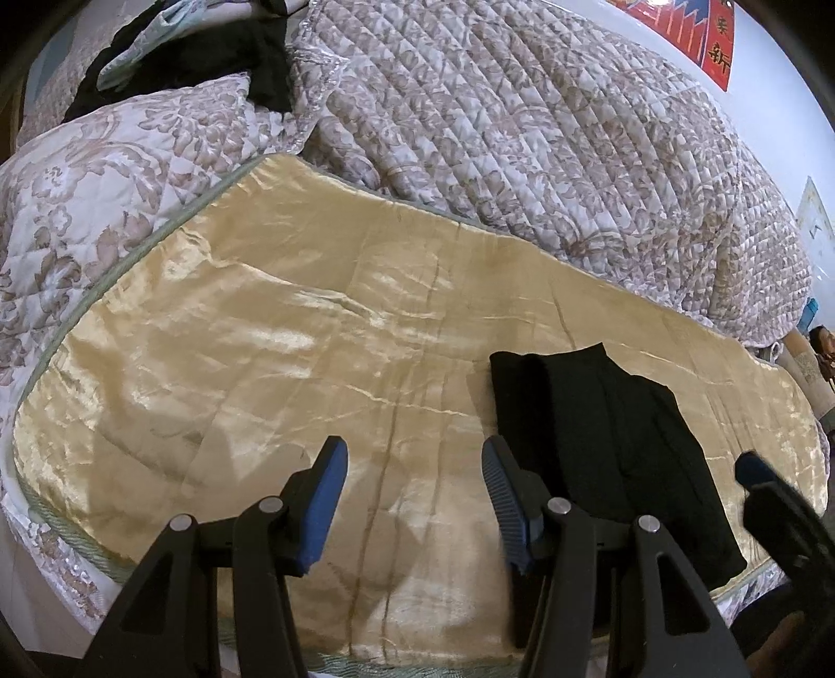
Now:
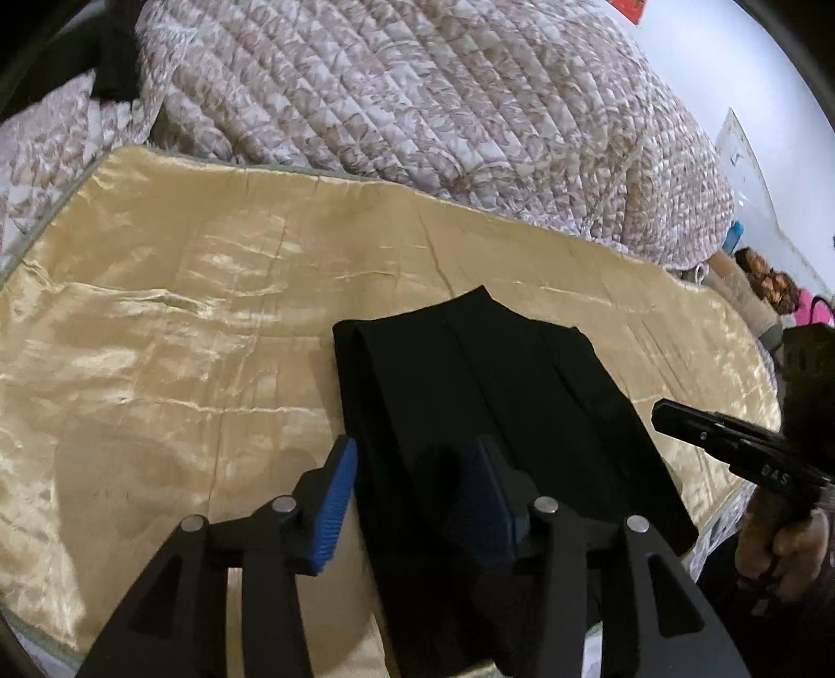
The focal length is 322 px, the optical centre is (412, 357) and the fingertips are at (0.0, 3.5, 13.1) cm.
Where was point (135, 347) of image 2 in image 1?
[312, 334]
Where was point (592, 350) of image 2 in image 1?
[678, 410]
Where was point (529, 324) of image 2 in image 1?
[635, 379]
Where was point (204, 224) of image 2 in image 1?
[370, 245]
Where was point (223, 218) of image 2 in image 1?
[387, 244]
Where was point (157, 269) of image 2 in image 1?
[328, 273]
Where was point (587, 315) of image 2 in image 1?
[676, 381]
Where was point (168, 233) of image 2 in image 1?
[332, 243]
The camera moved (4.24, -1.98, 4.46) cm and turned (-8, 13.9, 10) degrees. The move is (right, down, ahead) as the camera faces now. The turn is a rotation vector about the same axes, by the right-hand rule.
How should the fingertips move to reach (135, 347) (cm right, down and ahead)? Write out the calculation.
Match in image 1: (312, 334)
Lens distortion: too large to triangulate
Depth by eye ≈ 13.2 cm
Right of the camera ≈ -15.7 cm
Down from the camera ≈ -0.6 cm
Offset = (right, down, depth) − fingertips = (-15.7, -0.6, 13.2) − (0.0, 3.5, 13.1) = (-15.7, -4.1, 0.1) cm
Would closing now pinch that exact spot? no
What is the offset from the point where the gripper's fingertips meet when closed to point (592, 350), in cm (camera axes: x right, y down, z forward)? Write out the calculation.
Match in image 1: (678, 410)
Lens distortion: too large to triangulate
Depth by eye ≈ 22.2 cm
Right of the camera ≈ 14.0 cm
Down from the camera ≈ -0.5 cm
Offset = (right, down, depth) − fingertips = (14.0, -0.5, 22.2) − (0.0, 3.5, 13.1) = (14.0, -4.0, 9.1) cm
Would closing now pinch that exact spot? no
